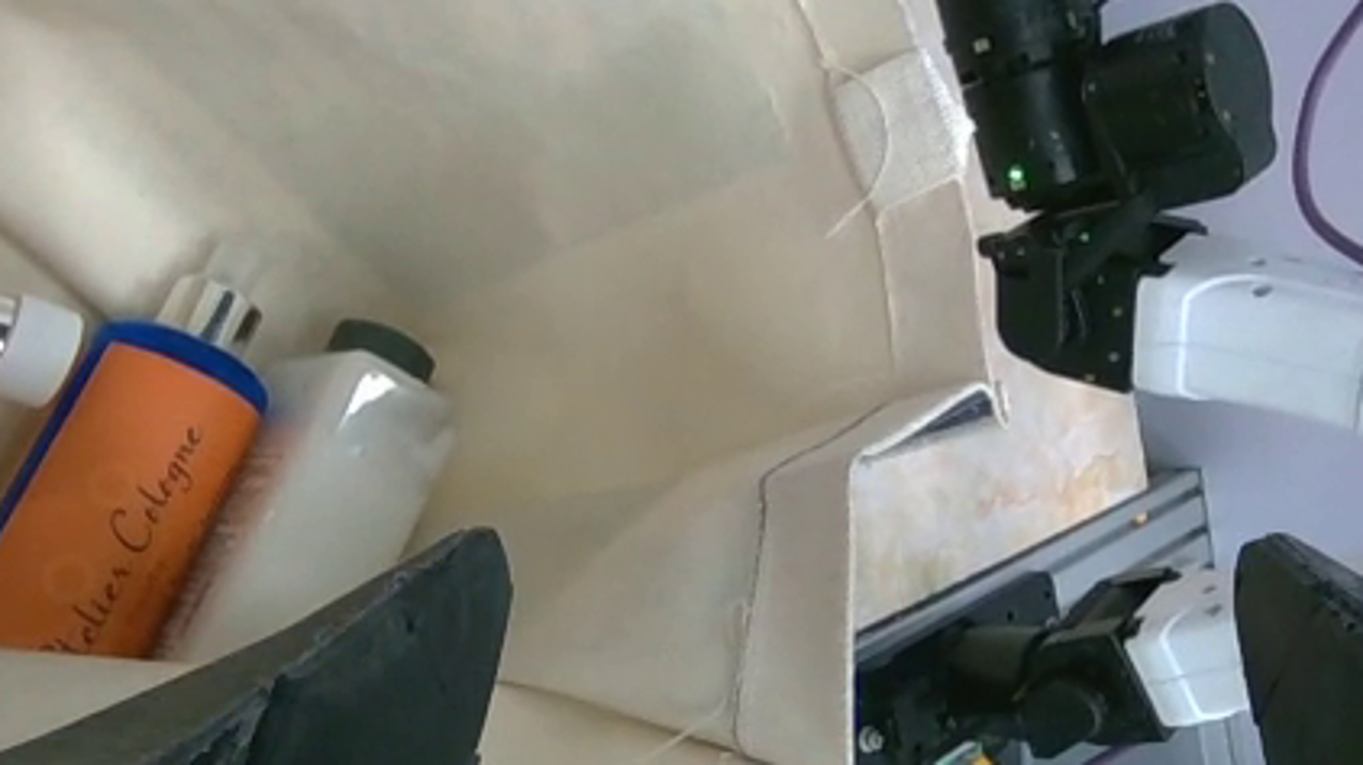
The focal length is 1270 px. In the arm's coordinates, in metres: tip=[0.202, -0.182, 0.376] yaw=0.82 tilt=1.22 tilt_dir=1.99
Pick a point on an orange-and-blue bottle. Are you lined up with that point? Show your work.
Orange-and-blue bottle: pixel (108, 518)
Spot straight below the gripper: (114, 600)
Offset right in the image ≈ -0.004 m
Offset up in the image ≈ 0.023 m
Image right, in the arm's axes = (cos(yaw), sin(yaw)) = (cos(0.82), sin(0.82)) = (0.682, 0.731)
Image up, in the arm's axes = (-sin(yaw), cos(yaw)) = (-0.731, 0.682)
Move = offset right × image right + offset up × image up = -0.004 × (0.682, 0.731) + 0.023 × (-0.731, 0.682) = (-0.020, 0.013) m
Target = tip + move = (0.202, -0.182) + (-0.020, 0.013) = (0.182, -0.169) m
Distance to move = √((-0.020)² + 0.013²) = 0.024 m
Lined up (within 0.02 m)? 0.024 ≥ 0.02, so no
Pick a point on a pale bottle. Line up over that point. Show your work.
Pale bottle: pixel (334, 456)
Spot straight below the gripper: (114, 600)
Offset right in the image ≈ 0.055 m
Offset up in the image ≈ 0.046 m
Image right, in the arm's axes = (cos(yaw), sin(yaw)) = (cos(0.82), sin(0.82)) = (0.682, 0.731)
Image up, in the arm's axes = (-sin(yaw), cos(yaw)) = (-0.731, 0.682)
Move = offset right × image right + offset up × image up = 0.055 × (0.682, 0.731) + 0.046 × (-0.731, 0.682) = (0.004, 0.072) m
Target = tip + move = (0.202, -0.182) + (0.004, 0.072) = (0.206, -0.110) m
Distance to move = √(0.004² + 0.072²) = 0.072 m
Already lined up (within 0.02 m)? 0.072 ≥ 0.02, so no
